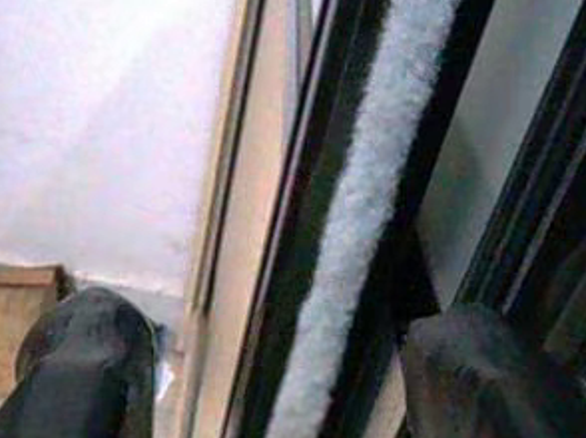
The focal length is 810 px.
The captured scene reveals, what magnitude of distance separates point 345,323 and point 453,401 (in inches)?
1.95

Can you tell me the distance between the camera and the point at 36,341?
0.288 feet

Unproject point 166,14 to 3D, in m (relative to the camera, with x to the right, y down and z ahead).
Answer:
(-0.153, -0.242, 0.988)

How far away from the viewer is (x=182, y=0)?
98.2 centimetres

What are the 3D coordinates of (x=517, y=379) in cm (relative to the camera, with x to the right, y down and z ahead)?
(2.1, 1.6, 7.9)

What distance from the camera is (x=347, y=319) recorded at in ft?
0.44

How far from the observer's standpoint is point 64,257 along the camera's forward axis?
44.60 inches

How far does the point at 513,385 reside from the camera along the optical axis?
0.256 ft

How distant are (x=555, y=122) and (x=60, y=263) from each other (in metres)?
1.09

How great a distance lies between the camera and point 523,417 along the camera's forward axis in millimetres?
74

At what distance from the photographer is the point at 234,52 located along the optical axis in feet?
3.17

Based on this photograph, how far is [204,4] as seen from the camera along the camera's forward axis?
3.225 ft

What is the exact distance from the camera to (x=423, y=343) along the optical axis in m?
0.10

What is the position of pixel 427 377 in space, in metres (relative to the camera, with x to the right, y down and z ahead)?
(0.015, 0.018, 0.093)
